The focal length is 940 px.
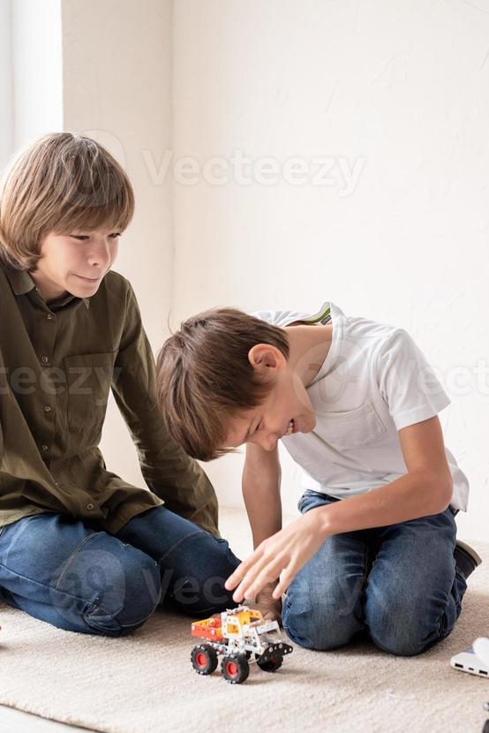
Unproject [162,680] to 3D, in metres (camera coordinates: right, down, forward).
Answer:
(-0.10, 0.38, 1.12)

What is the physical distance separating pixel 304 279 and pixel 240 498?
0.59 meters

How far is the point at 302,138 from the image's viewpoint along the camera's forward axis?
2169 mm

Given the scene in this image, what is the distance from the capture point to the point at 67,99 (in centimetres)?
210

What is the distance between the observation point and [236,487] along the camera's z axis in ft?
7.80

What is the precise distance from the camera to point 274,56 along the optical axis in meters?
2.20

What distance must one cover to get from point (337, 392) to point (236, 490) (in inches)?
45.0

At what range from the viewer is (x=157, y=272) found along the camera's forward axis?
93.7 inches

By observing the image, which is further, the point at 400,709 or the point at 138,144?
the point at 138,144

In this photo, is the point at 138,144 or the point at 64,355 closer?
the point at 64,355

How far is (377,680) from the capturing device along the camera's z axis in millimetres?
1123

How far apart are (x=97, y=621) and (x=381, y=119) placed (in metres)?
1.26

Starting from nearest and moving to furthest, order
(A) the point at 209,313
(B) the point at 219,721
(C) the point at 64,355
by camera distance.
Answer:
(B) the point at 219,721
(A) the point at 209,313
(C) the point at 64,355

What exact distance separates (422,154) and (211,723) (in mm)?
1366

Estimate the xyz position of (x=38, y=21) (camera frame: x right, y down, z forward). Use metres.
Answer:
(-0.45, -0.76, 2.10)

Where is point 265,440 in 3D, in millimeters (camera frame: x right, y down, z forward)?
(26, 91, 1166)

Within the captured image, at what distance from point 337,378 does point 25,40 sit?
1275mm

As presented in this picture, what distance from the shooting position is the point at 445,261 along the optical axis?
1980mm

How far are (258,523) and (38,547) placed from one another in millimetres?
313

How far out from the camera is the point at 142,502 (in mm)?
1476

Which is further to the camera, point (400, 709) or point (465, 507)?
point (465, 507)

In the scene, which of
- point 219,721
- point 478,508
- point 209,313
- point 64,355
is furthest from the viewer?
point 478,508

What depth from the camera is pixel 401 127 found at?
6.62ft
